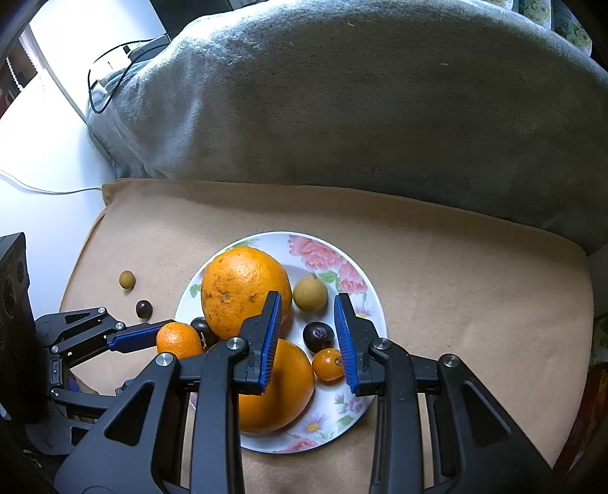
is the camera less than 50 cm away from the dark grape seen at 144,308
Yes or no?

Yes

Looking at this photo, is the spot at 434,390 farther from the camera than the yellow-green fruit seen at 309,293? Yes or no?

No

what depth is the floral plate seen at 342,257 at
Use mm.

174 mm

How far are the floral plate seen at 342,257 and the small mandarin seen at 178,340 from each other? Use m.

0.130 m

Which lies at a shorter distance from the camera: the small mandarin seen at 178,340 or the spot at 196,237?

The small mandarin seen at 178,340

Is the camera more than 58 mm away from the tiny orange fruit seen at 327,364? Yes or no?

Yes

